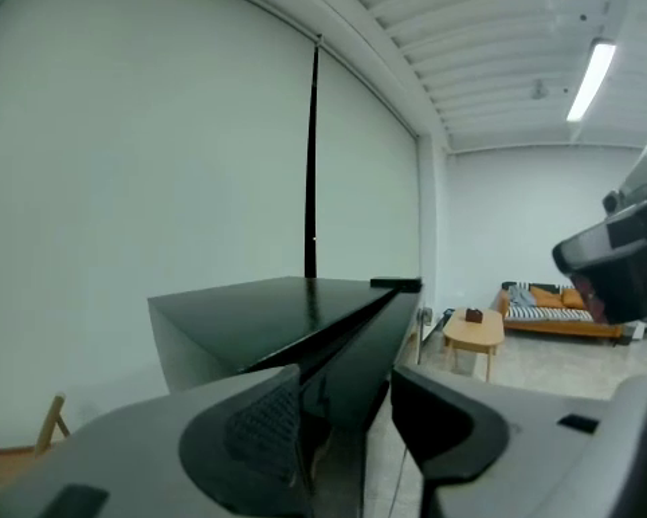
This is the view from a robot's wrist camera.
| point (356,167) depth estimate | 1.4 m |
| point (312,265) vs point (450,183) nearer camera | point (312,265) |
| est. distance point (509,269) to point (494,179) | 1.4 m |
